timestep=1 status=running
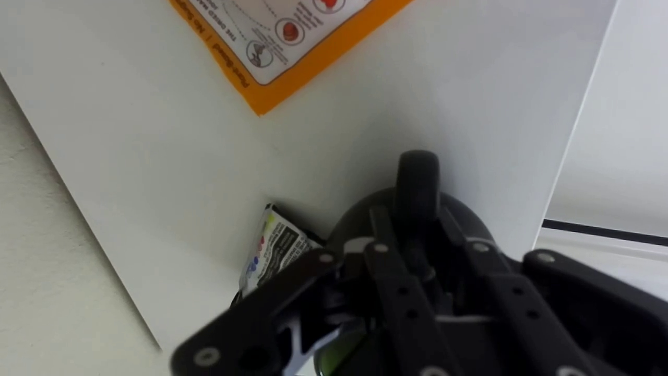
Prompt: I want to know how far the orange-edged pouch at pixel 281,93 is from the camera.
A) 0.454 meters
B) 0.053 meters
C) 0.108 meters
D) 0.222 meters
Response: D) 0.222 meters

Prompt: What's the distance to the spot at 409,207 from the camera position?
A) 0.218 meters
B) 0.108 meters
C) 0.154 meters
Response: C) 0.154 meters

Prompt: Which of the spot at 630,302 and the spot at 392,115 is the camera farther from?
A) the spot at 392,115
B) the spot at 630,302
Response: A) the spot at 392,115

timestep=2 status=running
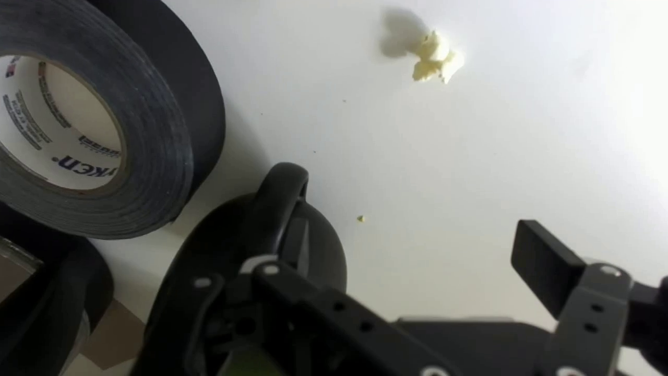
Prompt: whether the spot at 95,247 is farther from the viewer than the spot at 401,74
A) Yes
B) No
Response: A) Yes

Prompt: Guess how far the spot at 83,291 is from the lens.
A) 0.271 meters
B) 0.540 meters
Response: A) 0.271 meters

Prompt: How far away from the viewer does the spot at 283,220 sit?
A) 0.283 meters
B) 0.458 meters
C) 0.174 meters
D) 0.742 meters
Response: C) 0.174 meters

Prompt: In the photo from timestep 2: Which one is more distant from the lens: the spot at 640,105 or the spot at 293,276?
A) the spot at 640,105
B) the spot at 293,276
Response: A) the spot at 640,105

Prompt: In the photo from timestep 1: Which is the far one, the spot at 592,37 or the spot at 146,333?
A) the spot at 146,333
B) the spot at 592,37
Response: A) the spot at 146,333

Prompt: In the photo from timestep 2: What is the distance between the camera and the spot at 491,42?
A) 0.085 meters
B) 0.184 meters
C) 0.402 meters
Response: B) 0.184 meters

